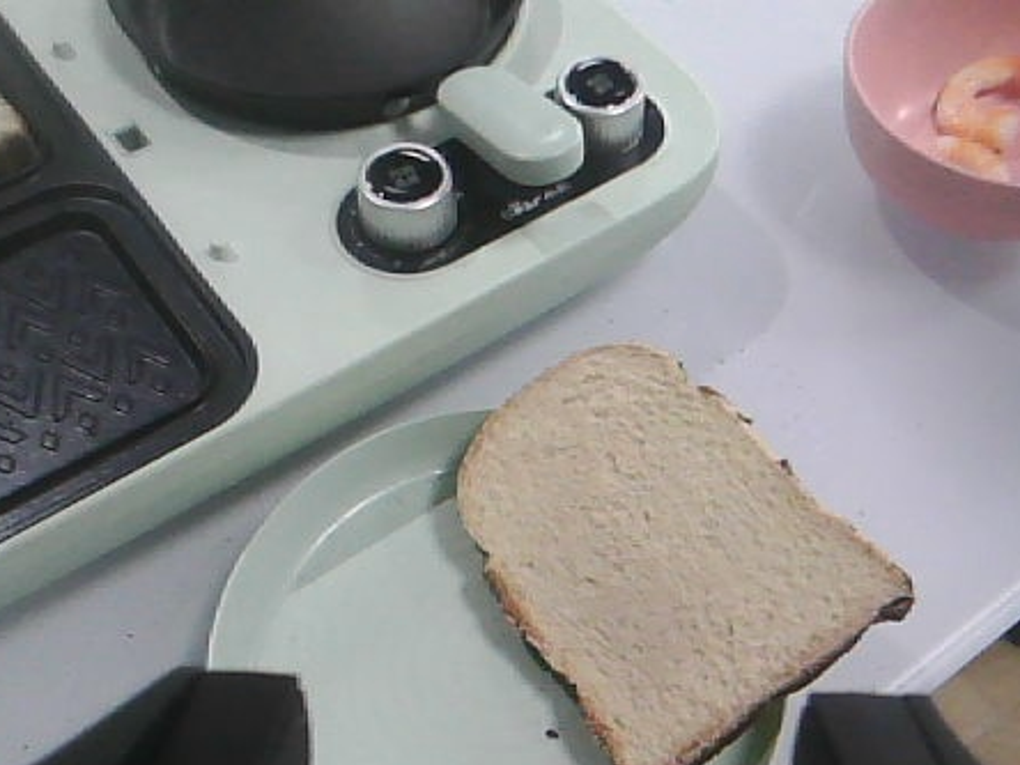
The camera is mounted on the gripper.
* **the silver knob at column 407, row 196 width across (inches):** 1.3
